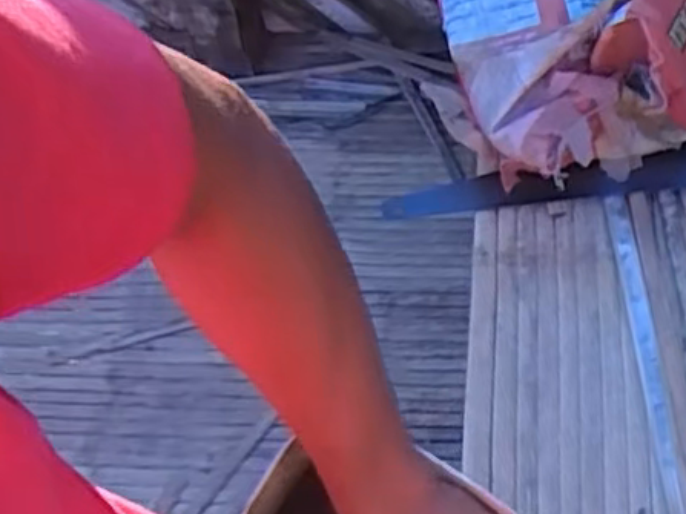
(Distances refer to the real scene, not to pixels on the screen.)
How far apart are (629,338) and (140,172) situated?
2.661ft

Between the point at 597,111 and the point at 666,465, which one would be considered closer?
the point at 666,465

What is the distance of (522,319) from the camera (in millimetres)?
1050

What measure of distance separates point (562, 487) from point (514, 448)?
6.4cm

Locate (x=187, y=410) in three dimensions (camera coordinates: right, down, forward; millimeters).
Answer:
(-243, 246, 1564)

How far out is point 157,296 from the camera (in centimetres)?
164.2

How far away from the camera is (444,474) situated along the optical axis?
0.551 metres

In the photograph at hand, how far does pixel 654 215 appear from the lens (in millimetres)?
1090

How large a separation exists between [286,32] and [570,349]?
112.0cm

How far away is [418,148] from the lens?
177.9 centimetres

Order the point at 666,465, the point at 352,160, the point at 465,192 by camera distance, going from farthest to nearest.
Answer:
the point at 352,160
the point at 465,192
the point at 666,465

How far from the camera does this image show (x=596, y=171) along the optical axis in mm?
1124

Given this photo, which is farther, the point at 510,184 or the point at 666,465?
the point at 510,184

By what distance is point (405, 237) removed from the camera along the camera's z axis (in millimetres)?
1672

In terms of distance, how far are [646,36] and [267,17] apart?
1025 millimetres

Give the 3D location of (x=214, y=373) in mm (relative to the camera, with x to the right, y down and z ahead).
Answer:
(-206, 191, 1588)

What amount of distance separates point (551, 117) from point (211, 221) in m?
0.728

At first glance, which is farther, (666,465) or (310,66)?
(310,66)

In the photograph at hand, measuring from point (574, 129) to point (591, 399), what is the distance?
0.306m

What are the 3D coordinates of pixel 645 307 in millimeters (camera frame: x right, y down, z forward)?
(354, 62, 1035)

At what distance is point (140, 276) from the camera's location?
1636 millimetres

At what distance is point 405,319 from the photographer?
1.600 m

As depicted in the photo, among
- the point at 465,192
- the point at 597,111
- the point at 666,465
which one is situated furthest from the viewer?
the point at 465,192
